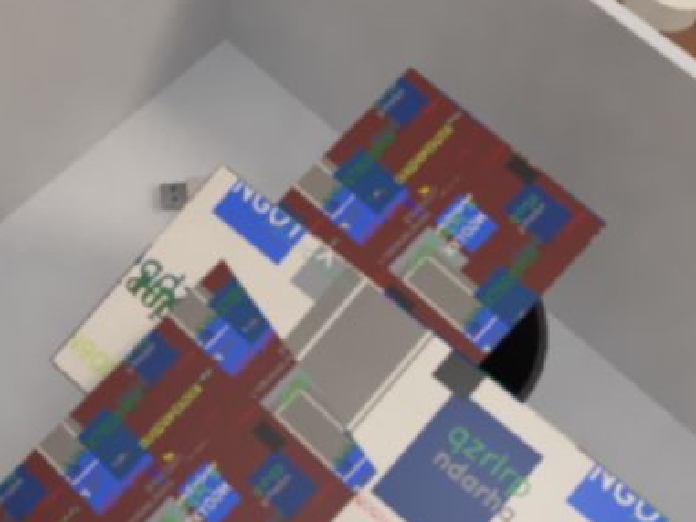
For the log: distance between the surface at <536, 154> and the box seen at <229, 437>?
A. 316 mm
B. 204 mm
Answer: B
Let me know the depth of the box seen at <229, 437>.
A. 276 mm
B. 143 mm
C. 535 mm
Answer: A
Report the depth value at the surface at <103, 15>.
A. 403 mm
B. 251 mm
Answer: A
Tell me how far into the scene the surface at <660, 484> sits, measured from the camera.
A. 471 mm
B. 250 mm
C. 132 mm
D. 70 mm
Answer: A
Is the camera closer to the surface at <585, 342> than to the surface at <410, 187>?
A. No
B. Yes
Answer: A
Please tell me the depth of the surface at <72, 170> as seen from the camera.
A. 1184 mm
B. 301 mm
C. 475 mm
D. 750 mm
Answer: C
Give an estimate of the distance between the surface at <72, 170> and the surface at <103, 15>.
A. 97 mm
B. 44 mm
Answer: A
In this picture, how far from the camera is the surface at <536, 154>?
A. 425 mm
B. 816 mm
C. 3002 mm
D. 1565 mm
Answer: A
